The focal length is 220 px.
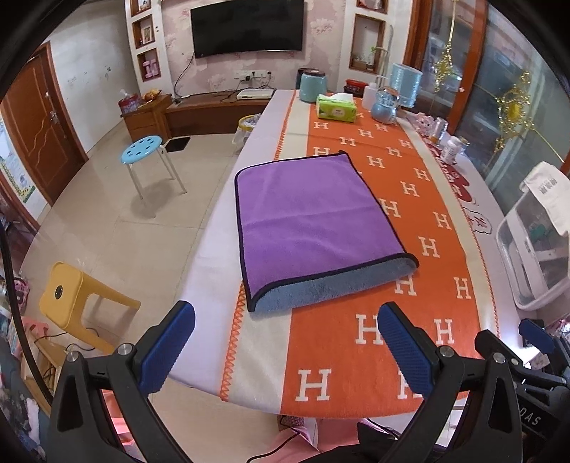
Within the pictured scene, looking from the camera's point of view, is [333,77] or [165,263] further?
[333,77]

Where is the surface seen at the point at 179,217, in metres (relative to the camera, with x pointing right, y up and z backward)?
(-0.739, 0.170, -1.423)

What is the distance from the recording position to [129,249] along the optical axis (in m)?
1.256

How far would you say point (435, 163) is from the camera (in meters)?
0.580

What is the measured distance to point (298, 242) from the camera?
37.7 cm

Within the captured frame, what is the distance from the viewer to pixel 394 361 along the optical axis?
26.3 cm

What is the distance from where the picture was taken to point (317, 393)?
9.55 inches

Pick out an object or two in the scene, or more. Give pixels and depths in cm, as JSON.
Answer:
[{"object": "teal jar", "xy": [312, 86], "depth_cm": 71.4}, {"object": "snow globe", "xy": [385, 105], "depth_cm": 66.1}, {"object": "purple towel", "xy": [306, 224], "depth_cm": 40.0}, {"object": "green tissue box", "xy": [337, 109], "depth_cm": 64.5}, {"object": "orange H-patterned table cloth", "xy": [420, 271], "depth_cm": 35.2}]

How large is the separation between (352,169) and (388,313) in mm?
476

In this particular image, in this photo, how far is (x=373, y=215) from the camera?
0.420 metres

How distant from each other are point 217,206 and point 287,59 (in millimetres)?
2152

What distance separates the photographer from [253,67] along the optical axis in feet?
5.725

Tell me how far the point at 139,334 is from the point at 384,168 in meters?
1.366

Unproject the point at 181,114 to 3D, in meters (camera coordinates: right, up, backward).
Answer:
(-1.085, 1.343, -1.867)

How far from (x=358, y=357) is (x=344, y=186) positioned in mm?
350

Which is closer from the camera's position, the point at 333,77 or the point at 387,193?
the point at 387,193

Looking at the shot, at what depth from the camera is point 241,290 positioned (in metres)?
0.331

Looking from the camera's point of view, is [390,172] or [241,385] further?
[390,172]
